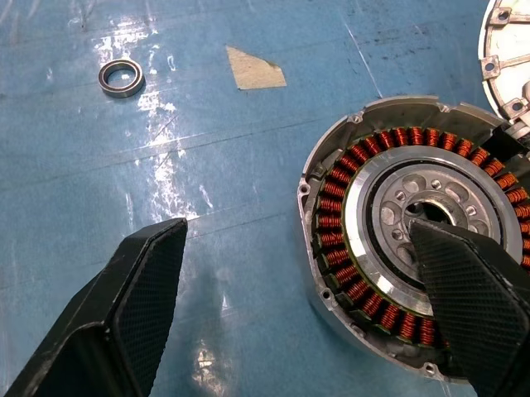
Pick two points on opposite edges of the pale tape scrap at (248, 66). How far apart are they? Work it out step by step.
True size: about 2.4 cm
Opposite edges: (231, 68), (276, 65)
Apparent size = sqrt((276 - 231)^2 + (68 - 65)^2) = 45 px
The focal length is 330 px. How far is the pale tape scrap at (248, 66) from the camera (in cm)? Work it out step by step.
Distance = focal length * true size / apparent size = 330 * 2.4 / 45 = 17.6 cm
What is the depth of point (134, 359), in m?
0.063
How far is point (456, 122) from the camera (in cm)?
12.4
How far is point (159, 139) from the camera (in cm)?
14.9
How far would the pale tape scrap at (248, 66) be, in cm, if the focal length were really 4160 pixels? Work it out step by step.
Distance = focal length * true size / apparent size = 4160 * 2.4 / 45 = 221.9 cm
